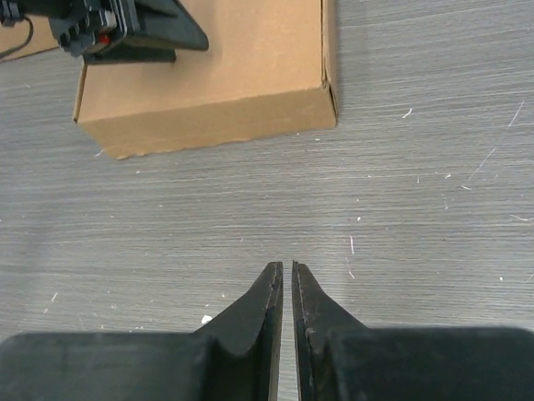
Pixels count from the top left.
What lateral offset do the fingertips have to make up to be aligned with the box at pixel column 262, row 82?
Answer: 0.022 m left
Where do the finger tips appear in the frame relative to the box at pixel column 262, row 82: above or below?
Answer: below
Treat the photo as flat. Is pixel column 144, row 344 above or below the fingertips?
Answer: below
